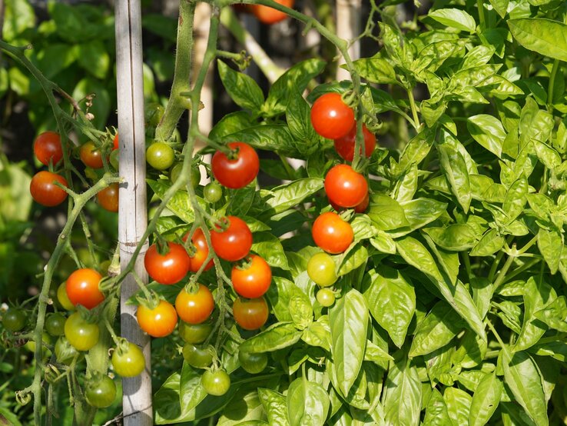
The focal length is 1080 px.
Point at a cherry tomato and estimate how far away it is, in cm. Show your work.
Pixel: (236, 165)
Endpoints: (214, 176), (257, 155)
Apparent size = sqrt((257 - 214)^2 + (176 - 155)^2) = 48 px
Real size: about 2.9 cm
Distance from the camera = focal length * real size / apparent size = 1080 * 2.9 / 48 = 65.2 cm
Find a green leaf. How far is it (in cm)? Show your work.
Pixel: (348, 337)
Endpoints: (345, 394), (351, 289)
Apparent size = sqrt((351 - 345)^2 + (394 - 289)^2) = 105 px
Real size: about 7.0 cm
Distance from the camera = focal length * real size / apparent size = 1080 * 7.0 / 105 = 72.0 cm
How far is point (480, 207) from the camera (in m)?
0.79
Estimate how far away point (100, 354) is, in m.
0.73
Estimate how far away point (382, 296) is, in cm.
74.4
